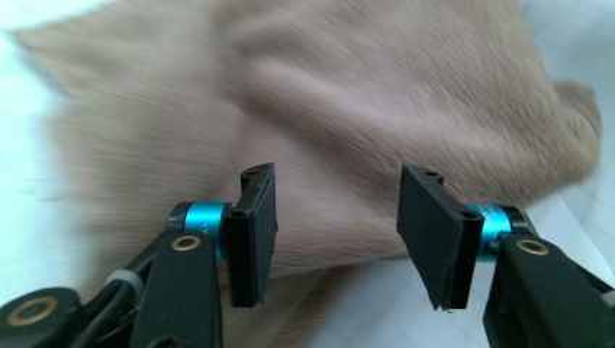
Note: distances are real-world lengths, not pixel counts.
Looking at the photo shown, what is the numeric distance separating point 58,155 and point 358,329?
0.593 ft

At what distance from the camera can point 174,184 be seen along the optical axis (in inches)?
6.45

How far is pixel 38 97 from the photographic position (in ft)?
0.615

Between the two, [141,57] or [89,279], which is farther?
[141,57]

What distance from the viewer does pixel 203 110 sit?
0.186 metres

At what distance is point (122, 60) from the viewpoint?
207mm

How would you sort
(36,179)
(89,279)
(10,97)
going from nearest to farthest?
1. (89,279)
2. (36,179)
3. (10,97)

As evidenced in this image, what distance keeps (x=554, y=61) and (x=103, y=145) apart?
1.081ft

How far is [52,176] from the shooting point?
0.540 ft

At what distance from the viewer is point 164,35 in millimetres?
221

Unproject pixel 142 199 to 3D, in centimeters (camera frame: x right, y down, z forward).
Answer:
(-8.5, 1.3, 16.2)

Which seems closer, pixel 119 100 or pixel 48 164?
pixel 48 164

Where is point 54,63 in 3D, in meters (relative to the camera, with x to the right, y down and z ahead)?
(-0.163, -0.072, 0.201)

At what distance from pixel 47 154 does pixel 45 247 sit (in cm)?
5.4

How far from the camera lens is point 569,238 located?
0.572 ft

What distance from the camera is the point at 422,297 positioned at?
0.498ft

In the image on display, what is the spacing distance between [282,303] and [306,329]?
15 millimetres
